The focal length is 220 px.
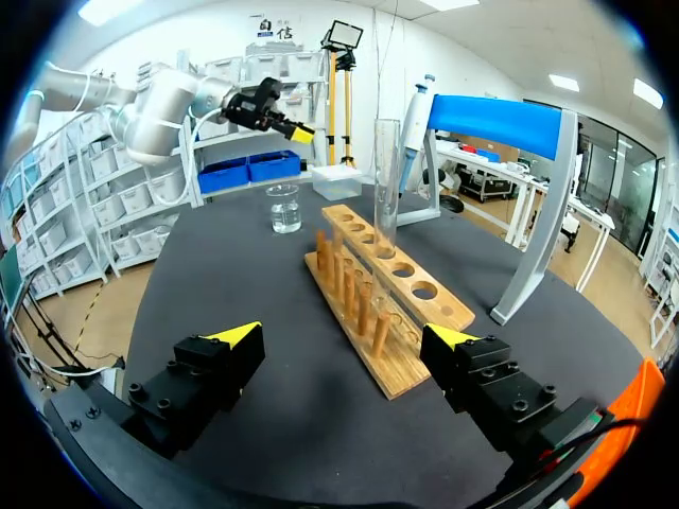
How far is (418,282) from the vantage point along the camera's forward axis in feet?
0.586

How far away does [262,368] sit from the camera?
0.194m

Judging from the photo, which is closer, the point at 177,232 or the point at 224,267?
the point at 224,267

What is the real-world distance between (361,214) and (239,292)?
313 millimetres

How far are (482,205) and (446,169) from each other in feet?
2.521

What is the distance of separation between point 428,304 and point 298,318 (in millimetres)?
158

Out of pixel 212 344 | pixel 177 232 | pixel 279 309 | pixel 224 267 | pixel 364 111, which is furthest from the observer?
pixel 364 111

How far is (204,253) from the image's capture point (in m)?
0.376

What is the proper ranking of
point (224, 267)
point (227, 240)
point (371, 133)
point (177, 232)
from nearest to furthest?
point (224, 267), point (227, 240), point (177, 232), point (371, 133)

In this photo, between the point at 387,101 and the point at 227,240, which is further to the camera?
the point at 387,101

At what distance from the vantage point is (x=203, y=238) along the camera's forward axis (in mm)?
429

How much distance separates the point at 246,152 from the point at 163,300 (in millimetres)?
2140

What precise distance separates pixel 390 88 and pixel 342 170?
2.422 metres

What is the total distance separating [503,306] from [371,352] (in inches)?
6.97

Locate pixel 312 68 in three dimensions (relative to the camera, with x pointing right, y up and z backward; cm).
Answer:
(-25.5, 145.1, -136.9)

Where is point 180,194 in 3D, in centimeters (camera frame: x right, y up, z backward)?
(-142.3, 46.4, -153.5)

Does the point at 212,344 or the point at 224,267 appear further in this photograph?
the point at 224,267

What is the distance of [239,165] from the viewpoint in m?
1.846

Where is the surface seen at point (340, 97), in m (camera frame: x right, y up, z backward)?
(-0.042, 1.602, -1.992)

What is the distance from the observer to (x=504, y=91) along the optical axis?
2.868 meters

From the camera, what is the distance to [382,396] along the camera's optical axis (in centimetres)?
17.0

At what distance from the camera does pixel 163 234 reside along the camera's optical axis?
4.500 ft

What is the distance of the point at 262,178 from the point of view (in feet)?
5.335
